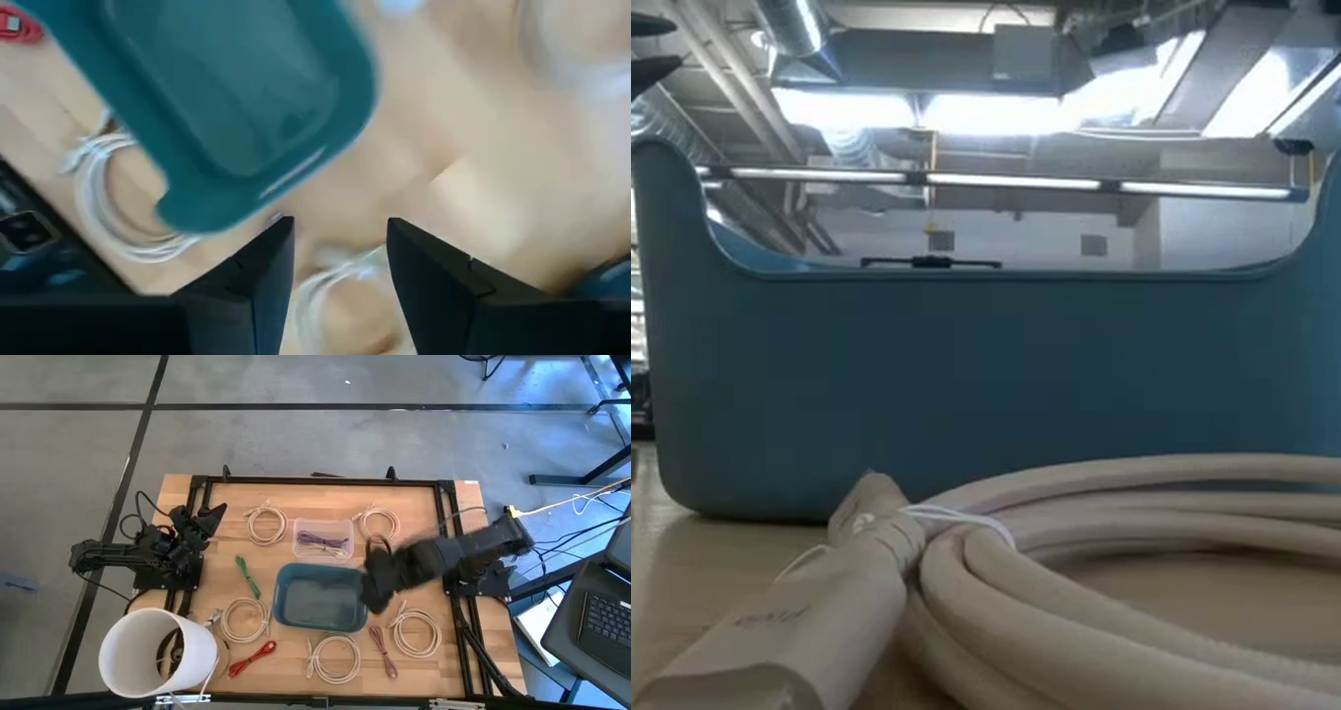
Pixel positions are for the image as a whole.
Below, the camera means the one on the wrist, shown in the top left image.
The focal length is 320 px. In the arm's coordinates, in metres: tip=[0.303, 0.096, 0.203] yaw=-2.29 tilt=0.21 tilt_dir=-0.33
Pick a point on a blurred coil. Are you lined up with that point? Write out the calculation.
Blurred coil: pixel (337, 290)
Spot straight below the gripper: (342, 159)
Gap right in the image ~ -0.003 m
Gap up in the image ~ -0.142 m
Image right, in the arm's axes = (cos(yaw), sin(yaw)) = (cos(-2.29), sin(-2.29)) = (-0.659, -0.752)
Image up, in the arm's axes = (-sin(yaw), cos(yaw)) = (0.752, -0.659)
Move = gap right * image right + gap up * image up = -0.003 * (-0.659, -0.752) + (-0.142) * (0.752, -0.659) = (-0.105, 0.096) m
Goal = tip + move = (0.303, 0.096) + (-0.105, 0.096) = (0.198, 0.192) m
Distance to move = sqrt((-0.105)**2 + 0.096**2) = 0.142 m
Lined up (within 0.02 m)? 0.142 >= 0.02, so no
